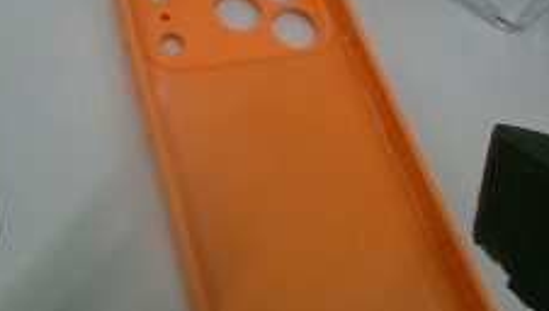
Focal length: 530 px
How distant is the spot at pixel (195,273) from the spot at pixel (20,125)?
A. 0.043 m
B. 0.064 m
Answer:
B. 0.064 m
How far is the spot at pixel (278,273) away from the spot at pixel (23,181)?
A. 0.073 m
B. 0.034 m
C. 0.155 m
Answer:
A. 0.073 m
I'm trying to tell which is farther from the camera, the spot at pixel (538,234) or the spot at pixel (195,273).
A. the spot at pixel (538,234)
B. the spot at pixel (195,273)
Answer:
B. the spot at pixel (195,273)
